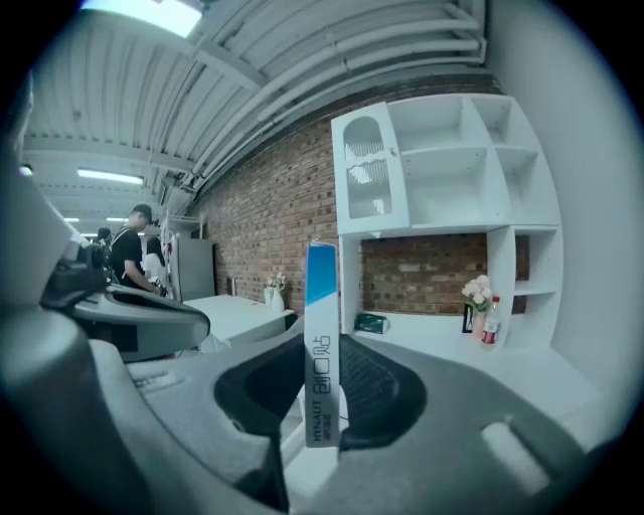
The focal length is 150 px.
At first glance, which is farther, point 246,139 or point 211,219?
point 211,219

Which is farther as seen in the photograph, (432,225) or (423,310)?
(423,310)

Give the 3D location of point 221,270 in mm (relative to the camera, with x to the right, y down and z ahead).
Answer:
(-1452, 205, 1966)

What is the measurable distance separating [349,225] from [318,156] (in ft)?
2.766

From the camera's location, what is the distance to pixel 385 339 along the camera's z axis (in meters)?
0.656

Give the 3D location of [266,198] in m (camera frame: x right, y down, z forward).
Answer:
(-0.566, -0.580, 1.433)

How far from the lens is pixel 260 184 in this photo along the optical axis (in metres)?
1.491

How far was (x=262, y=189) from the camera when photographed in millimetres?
1473

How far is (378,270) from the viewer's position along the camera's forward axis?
89.9 centimetres

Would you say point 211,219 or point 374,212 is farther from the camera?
point 211,219

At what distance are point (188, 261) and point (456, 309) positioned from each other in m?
2.770

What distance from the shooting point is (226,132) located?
1.203m

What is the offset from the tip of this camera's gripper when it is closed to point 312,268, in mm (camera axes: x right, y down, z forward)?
(0, -44, 3)

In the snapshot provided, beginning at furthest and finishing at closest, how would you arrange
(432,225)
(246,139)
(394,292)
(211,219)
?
(211,219), (246,139), (394,292), (432,225)

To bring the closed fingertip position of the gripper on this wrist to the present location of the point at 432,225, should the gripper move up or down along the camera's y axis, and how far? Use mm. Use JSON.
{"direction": "up", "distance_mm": 167}

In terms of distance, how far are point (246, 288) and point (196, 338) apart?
1748 mm

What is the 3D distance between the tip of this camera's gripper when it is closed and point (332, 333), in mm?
17

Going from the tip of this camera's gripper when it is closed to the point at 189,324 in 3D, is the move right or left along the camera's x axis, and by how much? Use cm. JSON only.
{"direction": "left", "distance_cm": 9.4}

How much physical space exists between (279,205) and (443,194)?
1.250 meters

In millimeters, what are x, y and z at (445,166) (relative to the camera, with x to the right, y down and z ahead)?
(595, -434, 553)

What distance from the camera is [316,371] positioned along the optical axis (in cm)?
8.9

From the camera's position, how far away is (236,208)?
173.5 cm

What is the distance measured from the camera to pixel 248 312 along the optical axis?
3.870 feet

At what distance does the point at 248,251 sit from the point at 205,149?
198.9cm

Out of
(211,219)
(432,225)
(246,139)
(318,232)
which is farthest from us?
(211,219)

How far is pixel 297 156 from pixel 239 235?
1.108 metres

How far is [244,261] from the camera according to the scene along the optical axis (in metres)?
1.645
